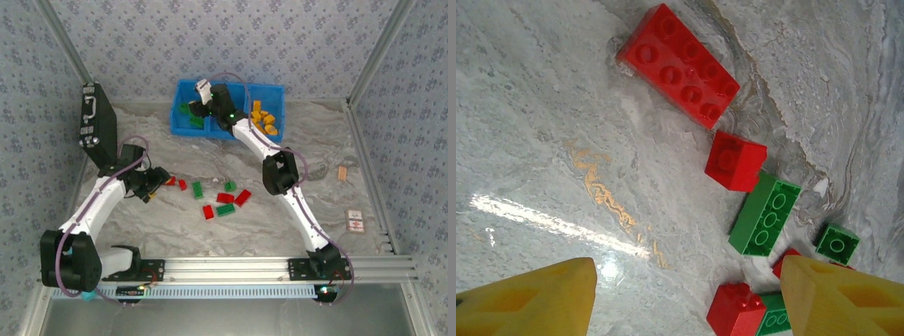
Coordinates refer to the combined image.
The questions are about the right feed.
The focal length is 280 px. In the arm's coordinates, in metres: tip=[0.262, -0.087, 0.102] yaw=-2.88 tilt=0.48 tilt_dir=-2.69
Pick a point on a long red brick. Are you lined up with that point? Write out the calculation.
Long red brick: at (680, 67)
Where the gripper would land: (619, 179)
Error right in the image ≈ 0.032 m
Error up in the image ≈ 0.066 m
Image right, in the arm's axes = (cos(yaw), sin(yaw)) = (cos(-2.88), sin(-2.88)) = (-0.966, -0.259)
Image up, in the arm's axes = (-sin(yaw), cos(yaw)) = (0.259, -0.966)
Move = error right · image right + error up · image up = 0.032 · (-0.966, -0.259) + 0.066 · (0.259, -0.966) = (-0.014, -0.072) m
New position = tip + move = (0.262, -0.087) + (-0.014, -0.072) = (0.248, -0.159) m
Distance to move = √((-0.014)² + (-0.072)²) = 0.073 m
Lined up (within 0.02 m)? 0.073 ≥ 0.02, so no
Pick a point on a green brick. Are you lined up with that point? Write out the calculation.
Green brick: at (764, 213)
Where the gripper would land: (619, 179)
Error right in the image ≈ 0.103 m
Error up in the image ≈ -0.041 m
Image right, in the arm's axes = (cos(yaw), sin(yaw)) = (cos(-2.88), sin(-2.88)) = (-0.966, -0.259)
Image up, in the arm's axes = (-sin(yaw), cos(yaw)) = (0.259, -0.966)
Move = error right · image right + error up · image up = 0.103 · (-0.966, -0.259) + (-0.041) · (0.259, -0.966) = (-0.110, 0.013) m
New position = tip + move = (0.262, -0.087) + (-0.110, 0.013) = (0.152, -0.074) m
Distance to move = √((-0.110)² + 0.013²) = 0.111 m
Lined up (within 0.02 m)? 0.111 ≥ 0.02, so no
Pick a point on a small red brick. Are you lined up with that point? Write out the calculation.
Small red brick: at (734, 161)
Where the gripper would land: (619, 179)
Error right in the image ≈ 0.065 m
Error up in the image ≈ 0.011 m
Image right, in the arm's axes = (cos(yaw), sin(yaw)) = (cos(-2.88), sin(-2.88)) = (-0.966, -0.259)
Image up, in the arm's axes = (-sin(yaw), cos(yaw)) = (0.259, -0.966)
Move = error right · image right + error up · image up = 0.065 · (-0.966, -0.259) + 0.011 · (0.259, -0.966) = (-0.060, -0.027) m
New position = tip + move = (0.262, -0.087) + (-0.060, -0.027) = (0.202, -0.114) m
Distance to move = √((-0.060)² + (-0.027)²) = 0.066 m
Lined up (within 0.02 m)? 0.066 ≥ 0.02, so no
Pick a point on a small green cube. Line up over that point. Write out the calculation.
Small green cube: at (837, 244)
Where the gripper would land: (619, 179)
Error right in the image ≈ 0.213 m
Error up in the image ≈ -0.109 m
Image right, in the arm's axes = (cos(yaw), sin(yaw)) = (cos(-2.88), sin(-2.88)) = (-0.966, -0.259)
Image up, in the arm's axes = (-sin(yaw), cos(yaw)) = (0.259, -0.966)
Move = error right · image right + error up · image up = 0.213 · (-0.966, -0.259) + (-0.109) · (0.259, -0.966) = (-0.234, 0.050) m
New position = tip + move = (0.262, -0.087) + (-0.234, 0.050) = (0.028, -0.037) m
Distance to move = √((-0.234)² + 0.050²) = 0.239 m
Lined up before moving (within 0.02 m)? 0.239 ≥ 0.02, so no
